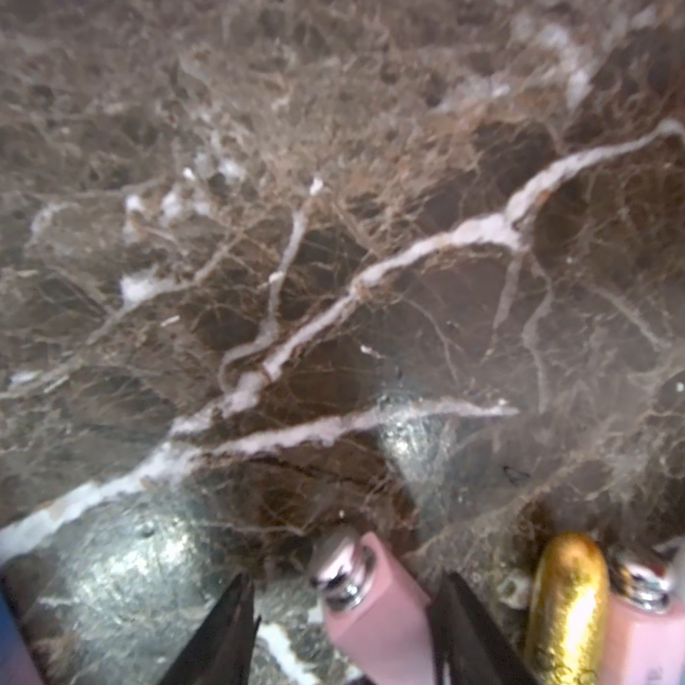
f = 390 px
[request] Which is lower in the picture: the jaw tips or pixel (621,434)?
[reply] The jaw tips are lower in the picture.
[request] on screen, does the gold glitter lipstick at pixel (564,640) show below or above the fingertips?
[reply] The gold glitter lipstick at pixel (564,640) appears below the fingertips in the picture.
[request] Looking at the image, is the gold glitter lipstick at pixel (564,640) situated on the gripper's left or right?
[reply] Measured against the claw, the gold glitter lipstick at pixel (564,640) lies right.
